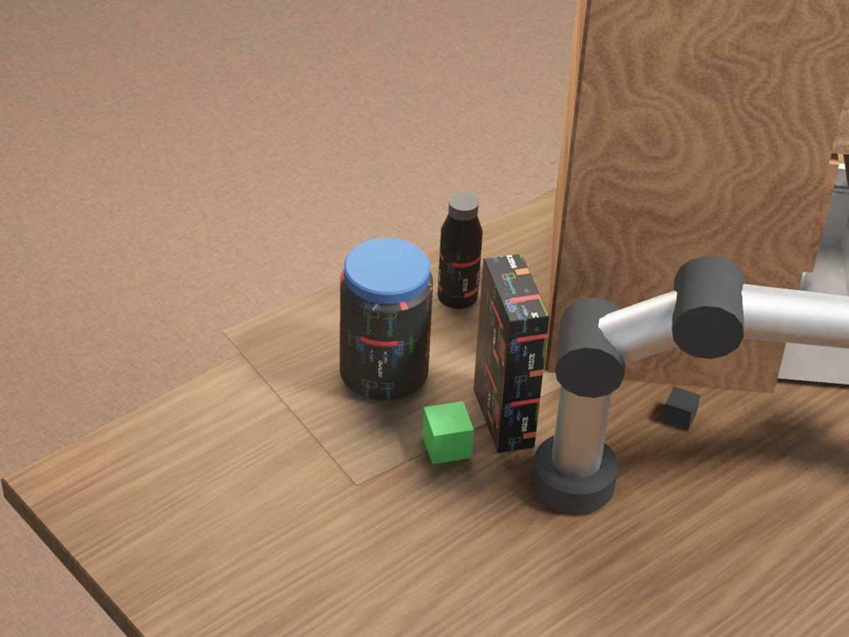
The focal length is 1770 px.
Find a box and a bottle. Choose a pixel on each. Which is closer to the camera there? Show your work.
Box: pixel (510, 352), depth: about 158.5 cm
Bottle: pixel (460, 253), depth: about 177.2 cm
Depths: 158.5 < 177.2
Closer: box
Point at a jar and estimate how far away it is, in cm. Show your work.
Pixel: (385, 319)
Edge pixels: (386, 238), (386, 400)
Span in pixels = 400 - 238 = 162 px
Actual span: about 15.8 cm
Depth = focal length * actual span / span in pixels = 1770 * 15.8 / 162 = 172.6 cm
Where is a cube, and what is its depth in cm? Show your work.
Pixel: (680, 408)
Edge pixels: (675, 426), (686, 391)
Span in pixels = sqrt((686 - 675)^2 + (426 - 391)^2) = 37 px
Actual span: about 3.5 cm
Depth = focal length * actual span / span in pixels = 1770 * 3.5 / 37 = 167.4 cm
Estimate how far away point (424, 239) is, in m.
3.20
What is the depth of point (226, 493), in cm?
162.6
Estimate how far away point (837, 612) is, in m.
1.55
